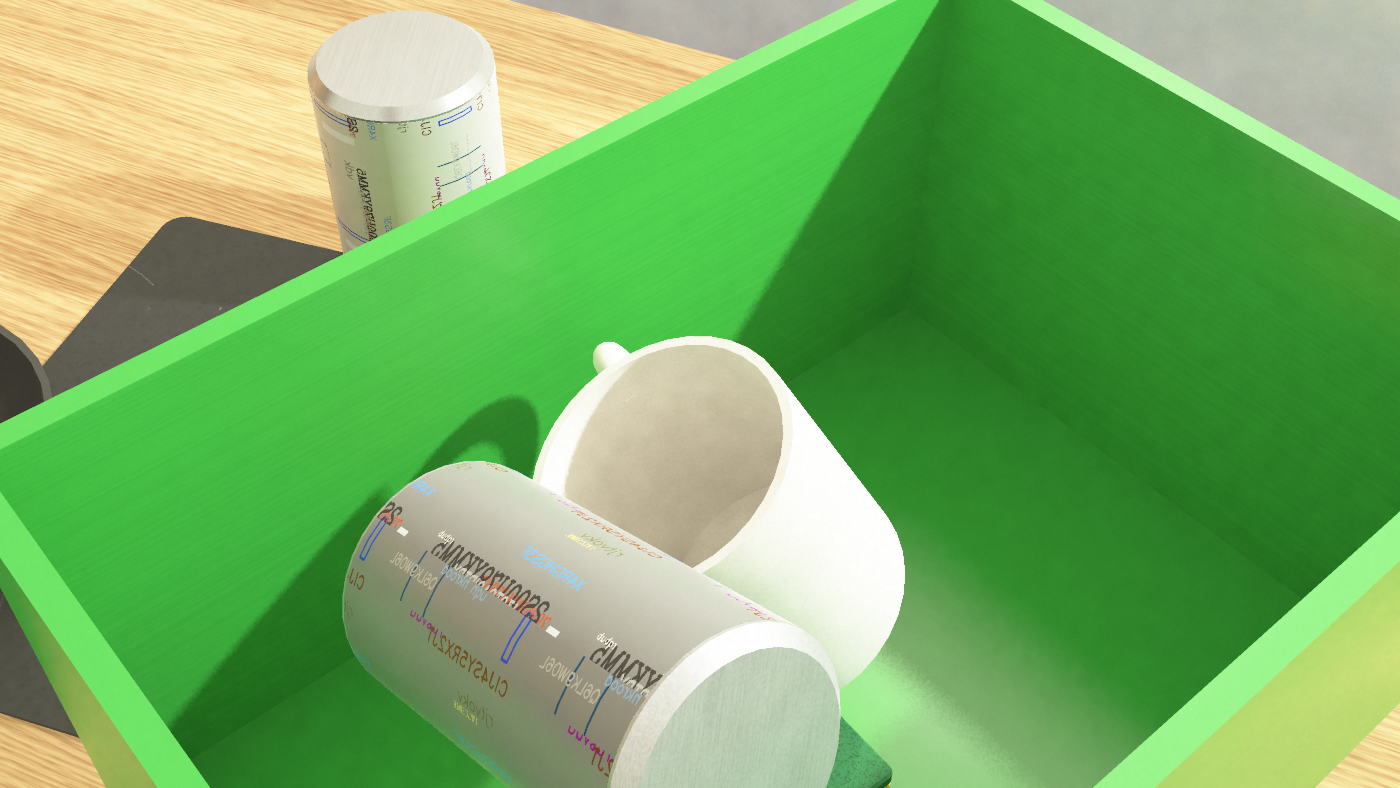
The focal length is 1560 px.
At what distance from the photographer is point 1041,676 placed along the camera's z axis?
0.55 m

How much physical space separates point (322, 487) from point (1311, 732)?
305mm

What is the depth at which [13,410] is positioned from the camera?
608 millimetres

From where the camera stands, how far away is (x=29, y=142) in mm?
758

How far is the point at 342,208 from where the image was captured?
0.65 meters

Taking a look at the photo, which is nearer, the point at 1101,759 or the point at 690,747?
the point at 690,747

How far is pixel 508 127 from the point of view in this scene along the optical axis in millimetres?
771

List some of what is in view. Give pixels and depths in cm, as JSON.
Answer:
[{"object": "can", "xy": [404, 118], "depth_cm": 59.7}]

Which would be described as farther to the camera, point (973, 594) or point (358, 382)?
point (973, 594)

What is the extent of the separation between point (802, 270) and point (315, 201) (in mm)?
256

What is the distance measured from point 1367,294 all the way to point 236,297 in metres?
0.46

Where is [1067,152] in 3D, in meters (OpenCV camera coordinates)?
(0.132, -0.087, 0.561)

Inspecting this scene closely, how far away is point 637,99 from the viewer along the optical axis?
0.79 m

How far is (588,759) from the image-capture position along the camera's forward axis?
319 millimetres

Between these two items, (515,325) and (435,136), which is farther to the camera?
(435,136)

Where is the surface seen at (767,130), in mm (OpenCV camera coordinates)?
(23, -91, 539)

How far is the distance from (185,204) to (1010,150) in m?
0.39

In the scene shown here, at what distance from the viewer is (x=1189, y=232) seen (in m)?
0.53
